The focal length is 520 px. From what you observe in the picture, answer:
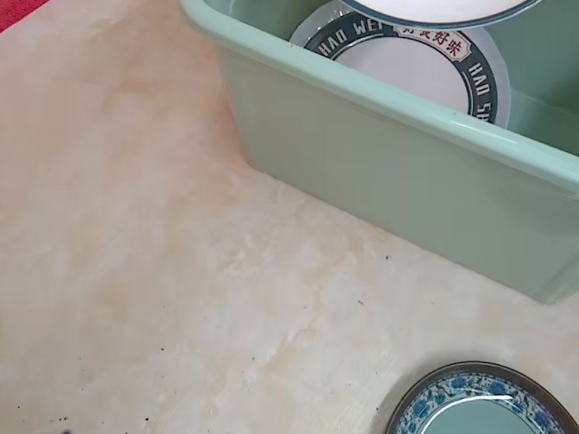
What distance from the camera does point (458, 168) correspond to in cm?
32.3

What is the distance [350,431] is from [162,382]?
0.471ft

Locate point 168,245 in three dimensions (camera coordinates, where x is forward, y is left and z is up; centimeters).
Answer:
(46.3, 10.3, -2.1)

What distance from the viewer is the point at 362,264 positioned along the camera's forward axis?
1.470 feet

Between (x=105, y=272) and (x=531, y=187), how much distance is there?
33.8 centimetres

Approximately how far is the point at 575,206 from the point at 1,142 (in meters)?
0.501

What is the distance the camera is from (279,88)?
1.146 ft

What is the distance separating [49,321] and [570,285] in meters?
0.405

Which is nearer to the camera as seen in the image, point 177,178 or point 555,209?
point 555,209

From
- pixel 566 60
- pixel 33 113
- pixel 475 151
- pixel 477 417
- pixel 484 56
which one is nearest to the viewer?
pixel 475 151

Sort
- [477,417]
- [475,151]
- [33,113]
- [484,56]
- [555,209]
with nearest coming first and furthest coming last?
[475,151] → [555,209] → [477,417] → [484,56] → [33,113]

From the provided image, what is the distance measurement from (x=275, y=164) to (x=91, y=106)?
211 mm

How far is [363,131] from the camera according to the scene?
34.1 cm

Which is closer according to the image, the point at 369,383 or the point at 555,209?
the point at 555,209

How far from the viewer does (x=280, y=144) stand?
424 mm

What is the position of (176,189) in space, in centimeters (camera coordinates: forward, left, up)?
(48.7, 10.3, 2.6)

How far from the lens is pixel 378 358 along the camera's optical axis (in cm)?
41.3

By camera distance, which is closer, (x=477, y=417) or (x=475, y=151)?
(x=475, y=151)

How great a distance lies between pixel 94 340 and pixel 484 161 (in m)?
0.319

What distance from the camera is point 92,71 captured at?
1.822 ft

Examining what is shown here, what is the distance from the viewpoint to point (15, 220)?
0.479 metres

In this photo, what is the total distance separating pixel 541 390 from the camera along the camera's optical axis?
0.381m

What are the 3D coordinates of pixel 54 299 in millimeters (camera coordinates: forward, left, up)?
(445, 190, -60)
